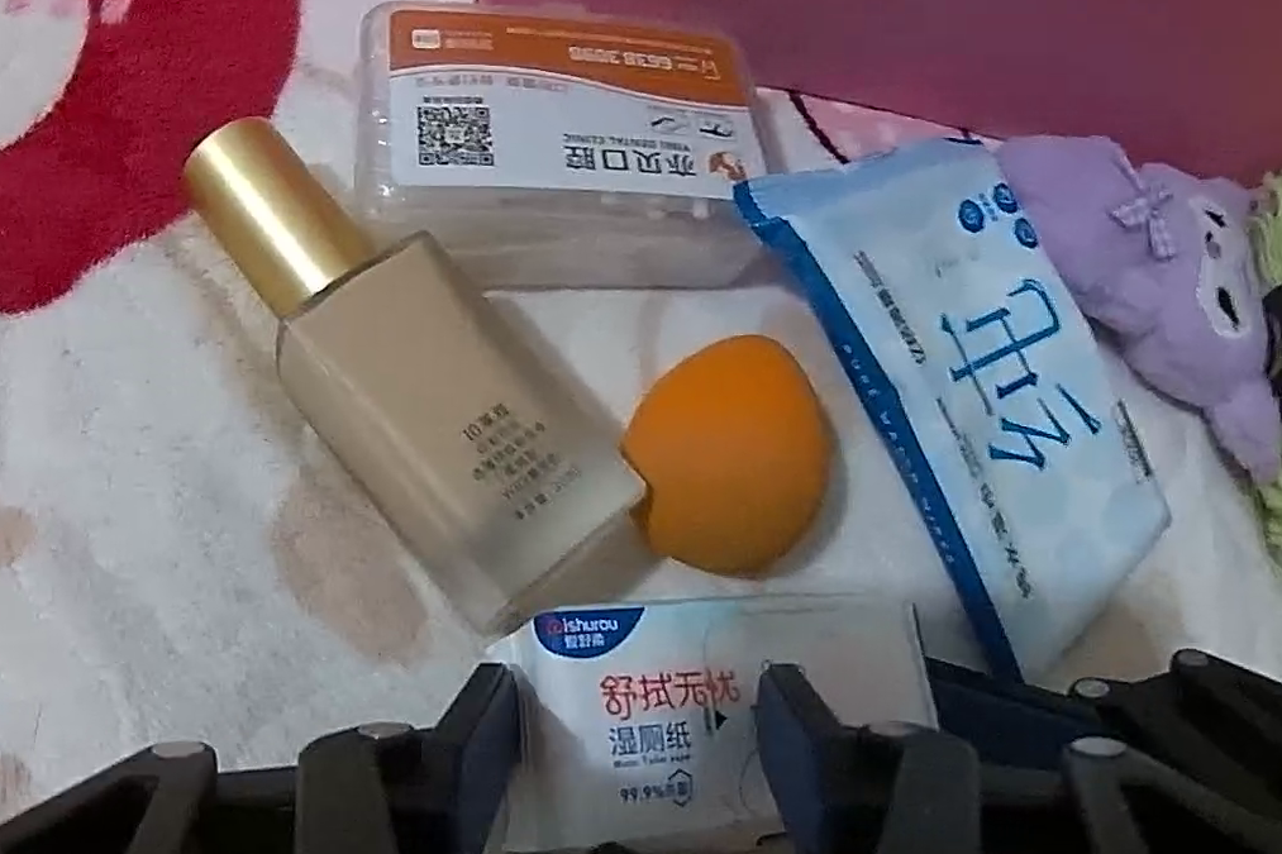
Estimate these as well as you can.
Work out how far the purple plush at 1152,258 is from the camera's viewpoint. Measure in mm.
The purple plush at 1152,258 sits about 223 mm away.

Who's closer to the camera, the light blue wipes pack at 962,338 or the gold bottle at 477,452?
The nearer one is the gold bottle.

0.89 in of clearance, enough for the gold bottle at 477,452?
no

